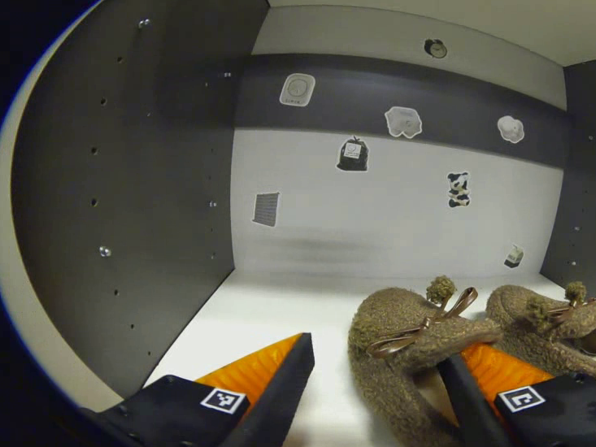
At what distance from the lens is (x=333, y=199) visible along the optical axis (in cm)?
33.3

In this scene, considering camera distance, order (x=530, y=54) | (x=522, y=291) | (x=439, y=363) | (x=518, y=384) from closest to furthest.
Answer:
(x=518, y=384) < (x=439, y=363) < (x=522, y=291) < (x=530, y=54)

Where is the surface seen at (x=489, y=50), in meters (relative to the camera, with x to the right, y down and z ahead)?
(0.253, -0.299, 0.222)

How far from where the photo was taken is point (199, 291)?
0.273m

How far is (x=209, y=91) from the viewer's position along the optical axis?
22.5 cm

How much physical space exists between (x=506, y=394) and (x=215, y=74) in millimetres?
340

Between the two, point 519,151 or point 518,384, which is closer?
point 518,384

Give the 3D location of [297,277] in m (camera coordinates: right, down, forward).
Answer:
(-0.004, 0.088, 0.371)

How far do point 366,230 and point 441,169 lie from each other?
0.139m

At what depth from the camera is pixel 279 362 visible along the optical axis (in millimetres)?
118

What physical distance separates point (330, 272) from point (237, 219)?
6.25 inches

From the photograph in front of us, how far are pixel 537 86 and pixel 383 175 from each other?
1.065ft

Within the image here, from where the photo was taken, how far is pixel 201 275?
278mm

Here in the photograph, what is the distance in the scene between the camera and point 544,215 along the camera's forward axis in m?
0.287

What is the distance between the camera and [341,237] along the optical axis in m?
0.349

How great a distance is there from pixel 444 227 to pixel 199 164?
0.326m

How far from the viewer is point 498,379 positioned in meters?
0.067

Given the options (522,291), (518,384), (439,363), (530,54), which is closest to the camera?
(518,384)

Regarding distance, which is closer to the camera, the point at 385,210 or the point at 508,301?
the point at 508,301

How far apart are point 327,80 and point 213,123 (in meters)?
0.152

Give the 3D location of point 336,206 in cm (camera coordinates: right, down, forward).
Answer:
(4.9, -2.6, 33.5)

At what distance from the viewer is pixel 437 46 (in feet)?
0.788

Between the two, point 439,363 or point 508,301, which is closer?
point 439,363
